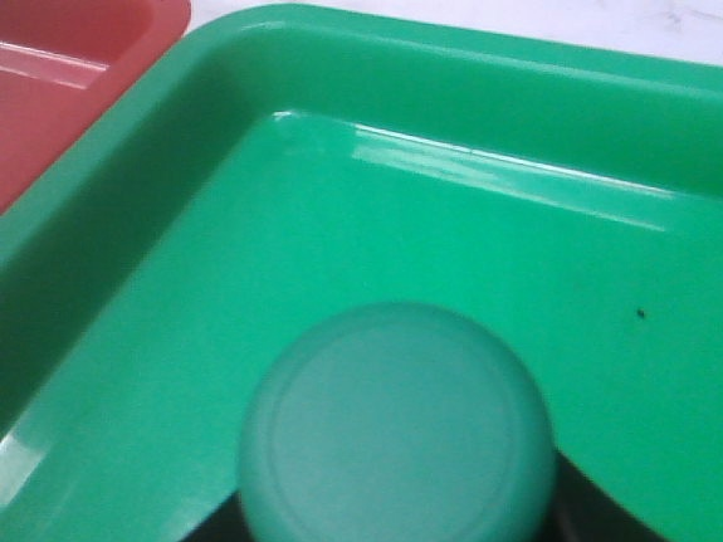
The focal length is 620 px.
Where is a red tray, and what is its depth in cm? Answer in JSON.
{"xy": [71, 53], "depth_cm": 26.6}
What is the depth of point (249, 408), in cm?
8.0
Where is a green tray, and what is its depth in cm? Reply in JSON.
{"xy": [311, 164], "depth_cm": 21.4}
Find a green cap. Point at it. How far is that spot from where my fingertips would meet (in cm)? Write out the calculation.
Where the fingertips would meet: at (414, 457), depth ≈ 11.7 cm
Green cap: at (397, 462), depth ≈ 7.0 cm
Forward = object depth − fingertip depth = 7.0 − 11.7 = -4.7 cm
Right of the fingertips ≈ -0.3 cm
Down from the fingertips ≈ -1.2 cm
Distance = √(forward² + right² + down²) = √((-4.7)² + (-0.3)² + (-1.2)²) = 4.9 cm
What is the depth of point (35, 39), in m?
0.27
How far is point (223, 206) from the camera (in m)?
0.20
